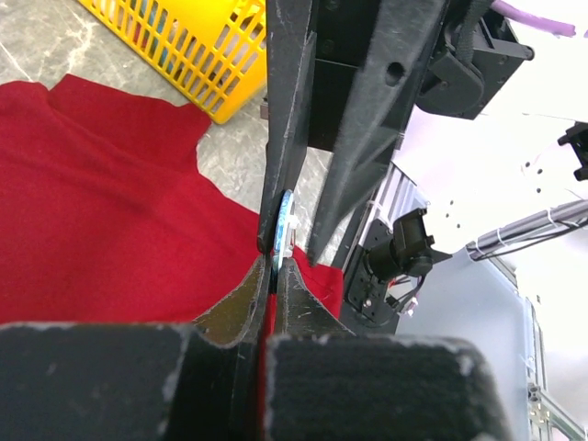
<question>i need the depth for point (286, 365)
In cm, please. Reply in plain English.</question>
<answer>From where the picture was taken, point (286, 365) is about 3.2 centimeters away.</answer>
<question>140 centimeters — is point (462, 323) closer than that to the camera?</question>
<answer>Yes</answer>
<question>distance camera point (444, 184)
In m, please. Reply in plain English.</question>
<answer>The distance from the camera to point (444, 184) is 0.813 meters.</answer>
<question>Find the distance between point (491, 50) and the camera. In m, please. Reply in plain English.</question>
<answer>Seen from the camera, point (491, 50) lies at a depth of 0.228 meters.</answer>
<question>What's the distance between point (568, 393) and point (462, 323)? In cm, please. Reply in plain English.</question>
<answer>Point (462, 323) lies at a distance from point (568, 393) of about 40.0 centimeters.</answer>
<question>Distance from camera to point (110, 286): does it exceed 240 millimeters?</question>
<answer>Yes</answer>
